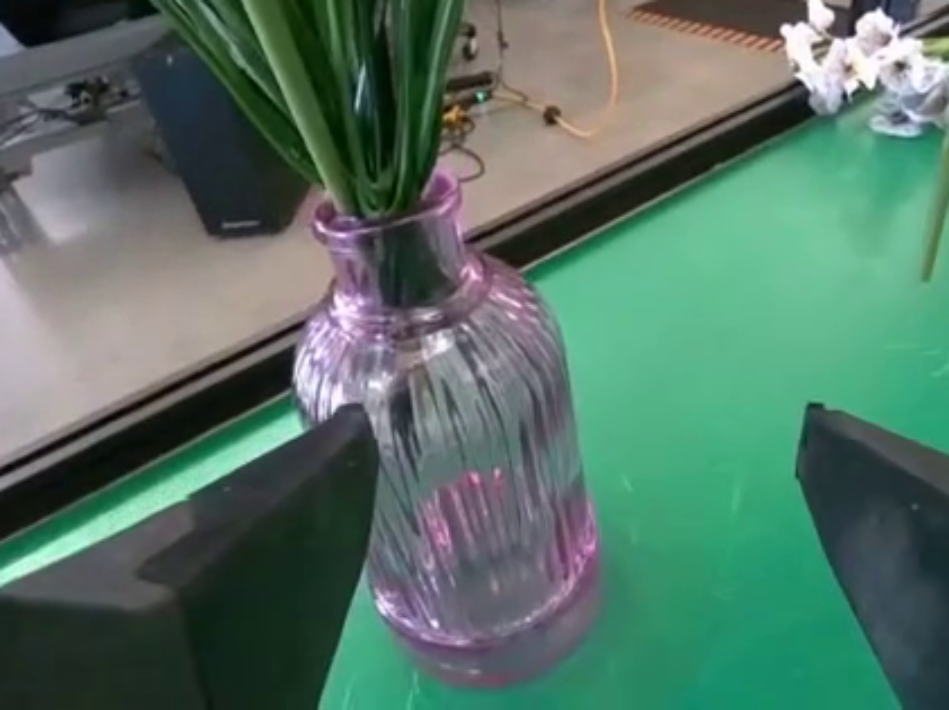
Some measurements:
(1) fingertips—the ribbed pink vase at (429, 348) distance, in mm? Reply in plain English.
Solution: Straight-line range from the fingertips to the ribbed pink vase at (429, 348): 47 mm.
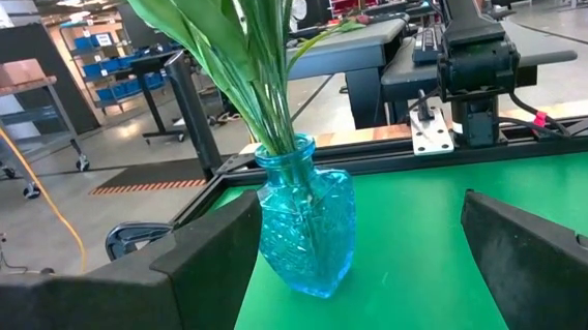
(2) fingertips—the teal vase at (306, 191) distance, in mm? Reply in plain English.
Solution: Straight-line range from the fingertips to the teal vase at (306, 191): 133 mm.
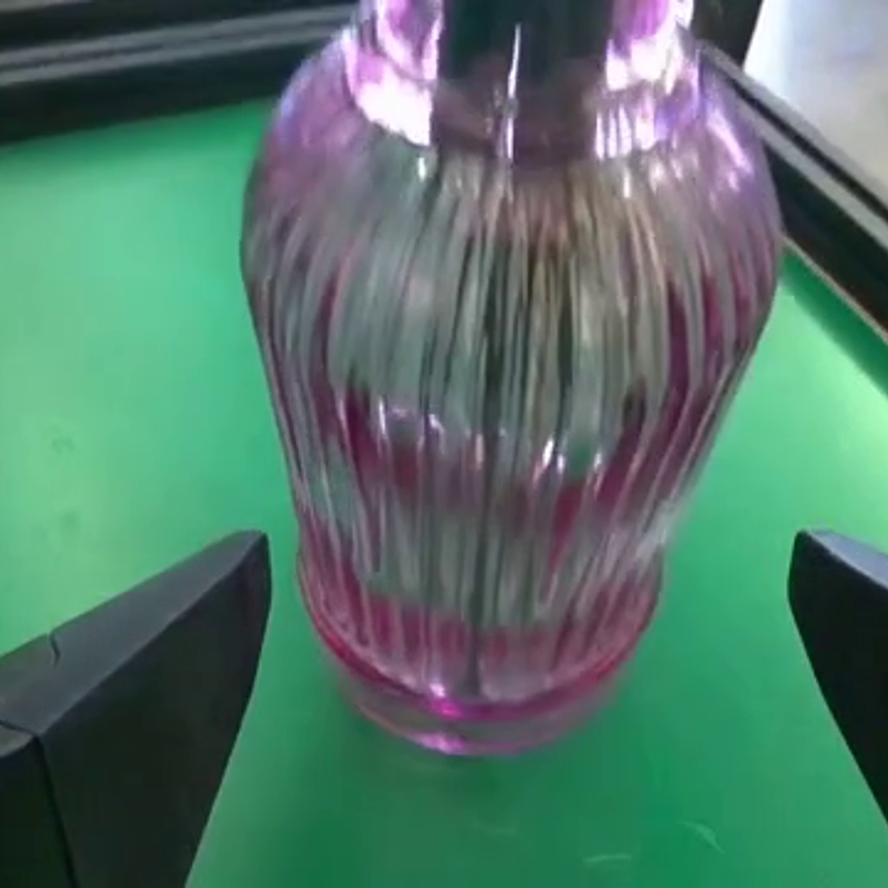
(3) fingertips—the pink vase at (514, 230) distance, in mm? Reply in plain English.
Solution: Straight-line range from the fingertips to the pink vase at (514, 230): 51 mm.
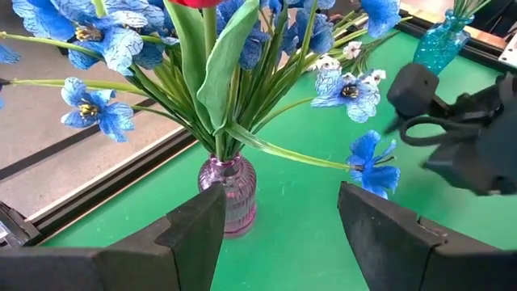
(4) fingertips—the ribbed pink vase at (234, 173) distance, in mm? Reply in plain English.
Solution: Straight-line range from the fingertips to the ribbed pink vase at (234, 173): 137 mm.
